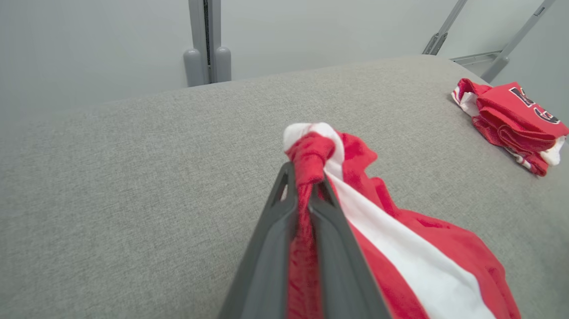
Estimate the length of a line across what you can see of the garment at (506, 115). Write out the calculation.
True span ~ 17.9 cm
Endpoints: (464, 78), (559, 161)
Apparent span = sqrt((559 - 464)**2 + (161 - 78)**2) = 126 px
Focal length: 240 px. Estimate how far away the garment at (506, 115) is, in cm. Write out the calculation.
Distance = focal length * true span / apparent span = 240 * 17.9 / 126 = 34.1 cm
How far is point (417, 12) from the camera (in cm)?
88.8
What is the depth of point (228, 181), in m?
0.22
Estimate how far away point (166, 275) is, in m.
0.16
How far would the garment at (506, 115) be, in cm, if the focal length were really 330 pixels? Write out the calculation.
Distance = focal length * true span / apparent span = 330 * 17.9 / 126 = 46.9 cm
